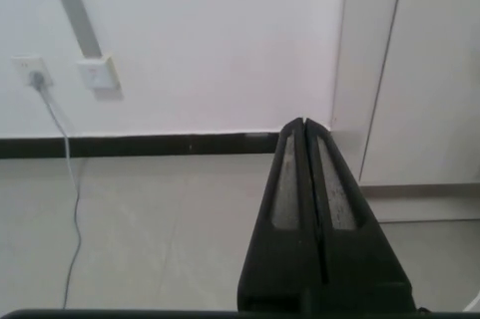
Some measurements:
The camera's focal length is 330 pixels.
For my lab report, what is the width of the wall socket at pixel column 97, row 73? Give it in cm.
6.7 centimetres
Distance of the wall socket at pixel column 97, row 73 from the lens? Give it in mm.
651 millimetres
